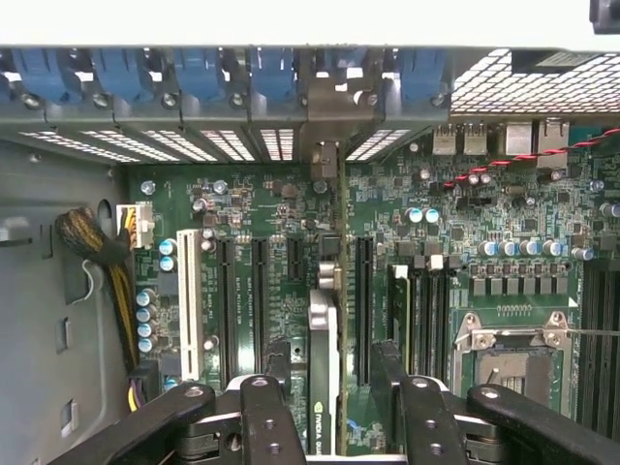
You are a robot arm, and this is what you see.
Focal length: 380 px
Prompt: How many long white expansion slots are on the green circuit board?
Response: There is one long white slot on the board.

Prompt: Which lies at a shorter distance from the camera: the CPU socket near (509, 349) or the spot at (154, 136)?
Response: The nearer to the camera, of the CPU socket near (509, 349) and the spot at (154, 136), is the spot at (154, 136).

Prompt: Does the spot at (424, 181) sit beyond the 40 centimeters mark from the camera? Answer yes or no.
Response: No

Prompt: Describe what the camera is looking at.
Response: The camera looks into an open computer case with a green motherboard full of slots and components. A graphics card stands upright near the middle, and a row of blue clips runs along the top. Black gripper fingers reach in from the bottom edge.

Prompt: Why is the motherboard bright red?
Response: It isn't red; it's green.

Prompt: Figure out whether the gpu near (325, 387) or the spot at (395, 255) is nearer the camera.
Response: Of the gpu near (325, 387) and the spot at (395, 255), the one nearer the lens is the gpu near (325, 387).

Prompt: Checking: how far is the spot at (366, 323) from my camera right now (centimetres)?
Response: The spot at (366, 323) sits 22.7 centimeters from the camera.

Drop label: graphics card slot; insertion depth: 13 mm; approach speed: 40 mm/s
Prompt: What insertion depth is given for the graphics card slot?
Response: The insertion depth given is 13 mm.

